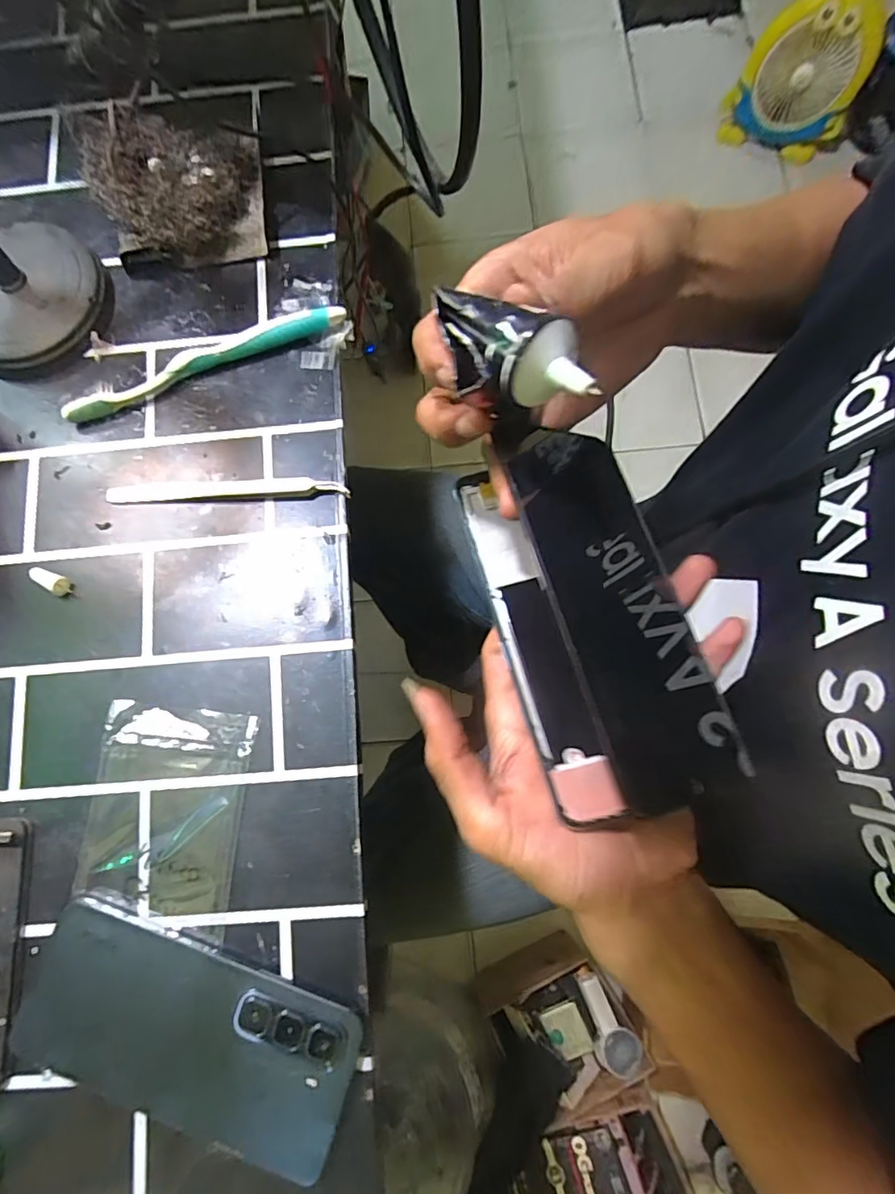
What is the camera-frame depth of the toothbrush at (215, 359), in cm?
33.4
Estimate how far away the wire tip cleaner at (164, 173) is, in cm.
34.5
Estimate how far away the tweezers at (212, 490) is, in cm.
32.2
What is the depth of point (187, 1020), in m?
0.253
